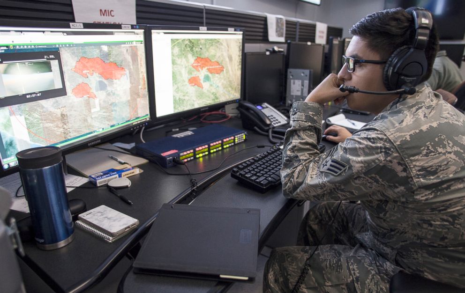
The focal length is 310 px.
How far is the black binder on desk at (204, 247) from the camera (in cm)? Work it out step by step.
Edge pixels: (141, 247), (257, 255)
Physical size parallel to the image plane ≈ 22.3 cm
Apparent size = √((257 − 141)² + (255 − 247)²) = 116 px
Depth = focal length × physical size ÷ apparent size = 310 × 22.3 ÷ 116 = 59.6 cm
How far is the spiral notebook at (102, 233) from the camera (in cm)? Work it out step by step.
Edge pixels: (75, 222), (137, 226)
Physical size parallel to the image plane ≈ 13.0 cm
Apparent size = √((137 − 75)² + (226 − 222)²) = 62 px
Depth = focal length × physical size ÷ apparent size = 310 × 13.0 ÷ 62 = 65.0 cm
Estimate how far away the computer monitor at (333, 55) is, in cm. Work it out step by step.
Edge pixels: (337, 37), (332, 73)
Physical size parallel to the image plane ≈ 27.9 cm
Apparent size = √((337 − 332)² + (73 − 37)²) = 36 px
Depth = focal length × physical size ÷ apparent size = 310 × 27.9 ÷ 36 = 240.2 cm
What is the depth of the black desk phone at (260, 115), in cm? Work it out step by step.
Edge pixels: (240, 115), (288, 120)
Physical size parallel to the image plane ≈ 22.4 cm
Apparent size = √((288 − 240)² + (120 − 115)²) = 48 px
Depth = focal length × physical size ÷ apparent size = 310 × 22.4 ÷ 48 = 144.7 cm
